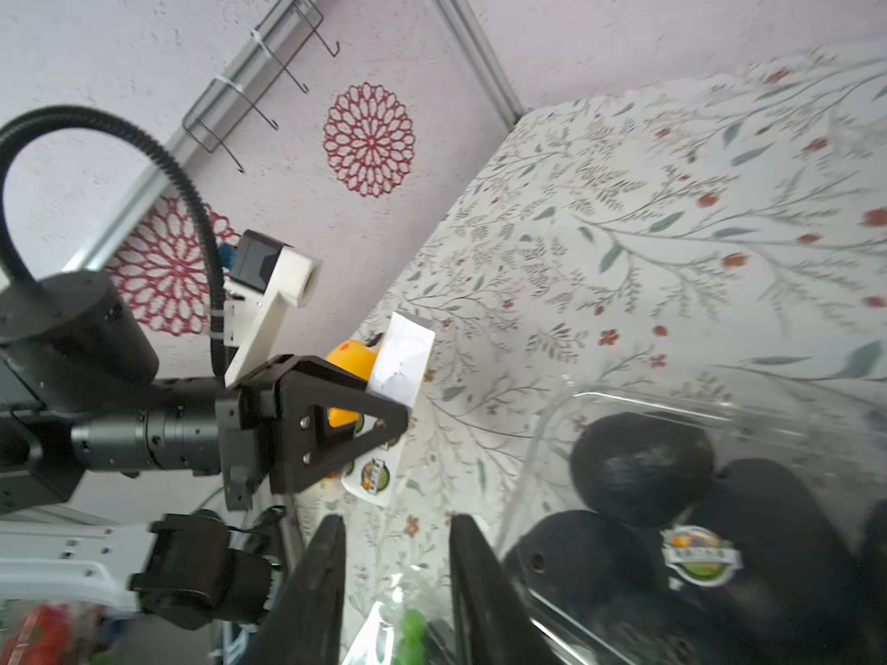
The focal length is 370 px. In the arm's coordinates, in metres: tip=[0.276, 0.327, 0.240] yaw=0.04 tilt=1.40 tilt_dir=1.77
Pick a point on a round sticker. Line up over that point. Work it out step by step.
Round sticker: at (699, 556)
Going straight down, the gripper lands at: (612, 652)
Offset right in the image ≈ 0.049 m
Offset up in the image ≈ 0.023 m
Image right, in the arm's axes = (cos(yaw), sin(yaw)) = (cos(0.04), sin(0.04)) = (0.999, 0.040)
Image up, in the arm's axes = (-sin(yaw), cos(yaw)) = (-0.040, 0.999)
Move = offset right × image right + offset up × image up = 0.049 × (0.999, 0.040) + 0.023 × (-0.040, 0.999) = (0.048, 0.025) m
Goal = tip + move = (0.276, 0.327) + (0.048, 0.025) = (0.324, 0.352) m
Distance to move = √(0.048² + 0.025²) = 0.054 m
Lined up before moving (within 0.02 m)? 0.054 ≥ 0.02, so no
